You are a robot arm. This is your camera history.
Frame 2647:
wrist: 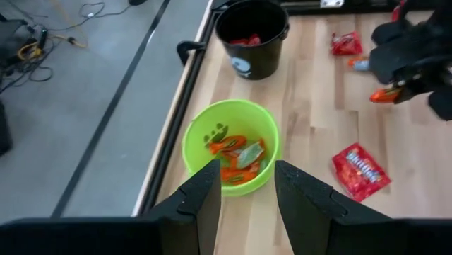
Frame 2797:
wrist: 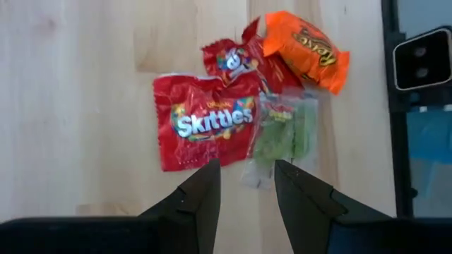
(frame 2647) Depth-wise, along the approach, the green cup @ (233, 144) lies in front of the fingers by 29.8 centimeters.
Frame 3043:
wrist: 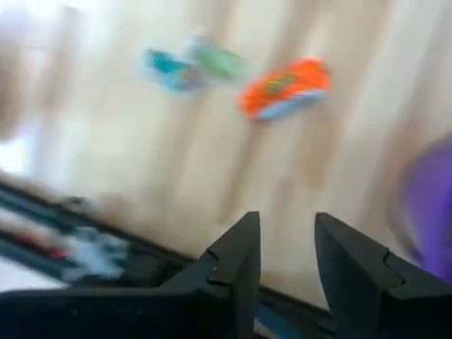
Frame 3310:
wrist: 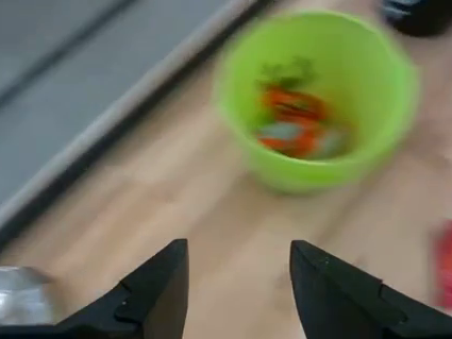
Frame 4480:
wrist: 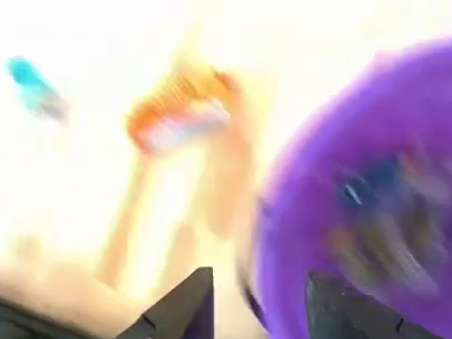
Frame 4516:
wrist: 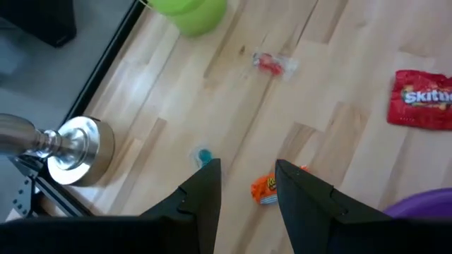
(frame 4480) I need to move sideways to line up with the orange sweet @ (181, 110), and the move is 4.0 centimeters left.
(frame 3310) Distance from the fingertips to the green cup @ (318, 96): 30.4 centimeters.
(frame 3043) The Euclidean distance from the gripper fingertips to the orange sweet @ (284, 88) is 18.6 centimeters.
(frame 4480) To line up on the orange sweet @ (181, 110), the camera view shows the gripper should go up.
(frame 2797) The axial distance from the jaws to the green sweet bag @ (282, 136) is 7.7 centimeters.
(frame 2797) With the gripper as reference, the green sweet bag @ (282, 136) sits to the right.
